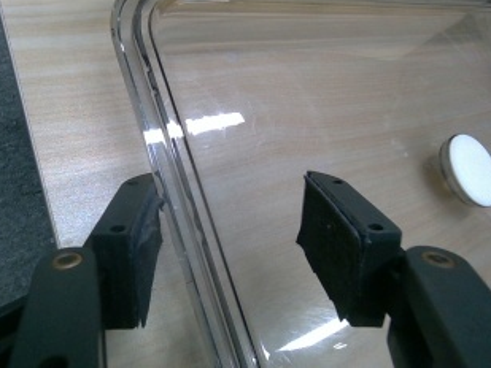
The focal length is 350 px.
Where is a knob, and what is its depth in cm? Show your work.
Pixel: (469, 170)
Opposite edges: (452, 137), (487, 207)
Size in pixels = sqrt((487 - 452)^2 + (207 - 137)^2) = 78 px
Actual size ≈ 3.6 cm
Depth = focal length * actual size / size in pixels = 350 * 3.6 / 78 = 16.2 cm
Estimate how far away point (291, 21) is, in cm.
17.3
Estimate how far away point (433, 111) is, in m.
0.19
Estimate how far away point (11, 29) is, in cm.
11.6
